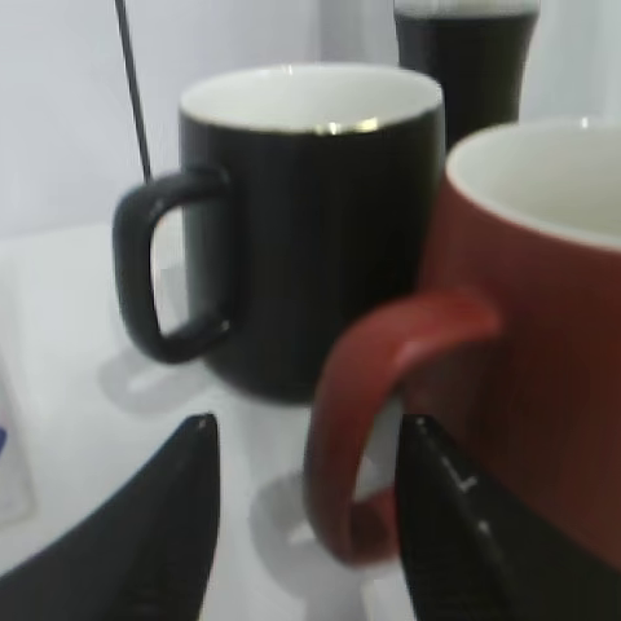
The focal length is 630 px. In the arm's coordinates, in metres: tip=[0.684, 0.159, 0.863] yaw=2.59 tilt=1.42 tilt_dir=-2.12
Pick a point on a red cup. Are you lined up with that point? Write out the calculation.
Red cup: at (547, 337)
Spot straight below the gripper: (303, 472)
Gap right in the image: about 0.044 m
Gap up in the image: about 0.006 m
Image right, in the arm's axes = (cos(yaw), sin(yaw)) = (cos(2.59), sin(2.59)) = (-0.852, 0.524)
Image up, in the arm's axes = (-sin(yaw), cos(yaw)) = (-0.524, -0.852)
Move = gap right * image right + gap up * image up = 0.044 * (-0.852, 0.524) + 0.006 * (-0.524, -0.852) = (-0.041, 0.018) m
New position = tip + move = (0.684, 0.159) + (-0.041, 0.018) = (0.643, 0.177) m
Length of the move = sqrt((-0.041)^2 + 0.018^2) = 0.045 m
Lined up (within 0.02 m)? 0.045 >= 0.02, so no
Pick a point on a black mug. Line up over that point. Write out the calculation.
Black mug: at (304, 186)
Spot straight below the gripper: (303, 472)
Gap right in the image: about 0.002 m
Gap up in the image: about 0.069 m
Image right, in the arm's axes = (cos(yaw), sin(yaw)) = (cos(2.59), sin(2.59)) = (-0.852, 0.524)
Image up, in the arm's axes = (-sin(yaw), cos(yaw)) = (-0.524, -0.852)
Move = gap right * image right + gap up * image up = 0.002 * (-0.852, 0.524) + 0.069 * (-0.524, -0.852) = (-0.038, -0.058) m
New position = tip + move = (0.684, 0.159) + (-0.038, -0.058) = (0.646, 0.101) m
Length of the move = sqrt((-0.038)^2 + (-0.058)^2) = 0.069 m
Lined up already (within 0.02 m)? 0.069 >= 0.02, so no
